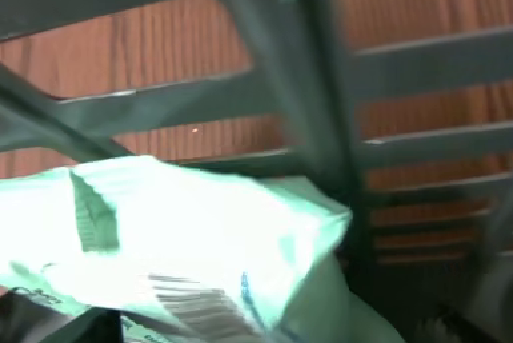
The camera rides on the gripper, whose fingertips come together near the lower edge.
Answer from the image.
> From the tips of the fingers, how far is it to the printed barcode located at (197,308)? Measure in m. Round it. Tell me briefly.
The gap is 0.03 metres.
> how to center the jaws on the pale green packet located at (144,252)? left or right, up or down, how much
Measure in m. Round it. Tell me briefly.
Translate 0.02 metres left and 0.03 metres up.
